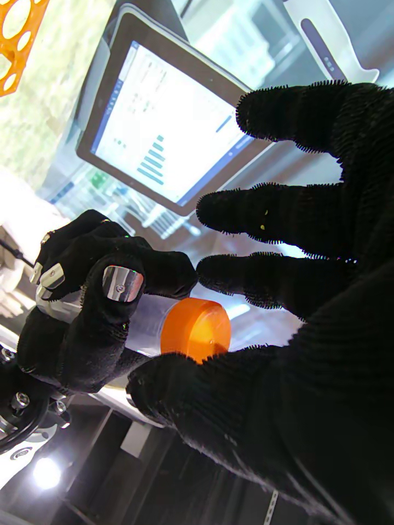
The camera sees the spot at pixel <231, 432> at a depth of 64 mm.
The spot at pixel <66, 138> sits 907 mm from the camera.
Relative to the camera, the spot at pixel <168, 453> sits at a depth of 3484 mm.
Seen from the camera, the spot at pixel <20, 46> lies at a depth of 267 mm.
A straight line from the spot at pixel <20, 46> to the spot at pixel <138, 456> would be 4726 mm long.
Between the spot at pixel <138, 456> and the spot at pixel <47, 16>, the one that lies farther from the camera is the spot at pixel <138, 456>.
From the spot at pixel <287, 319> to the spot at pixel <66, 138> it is 890 mm.
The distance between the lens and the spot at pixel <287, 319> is 1020 mm.
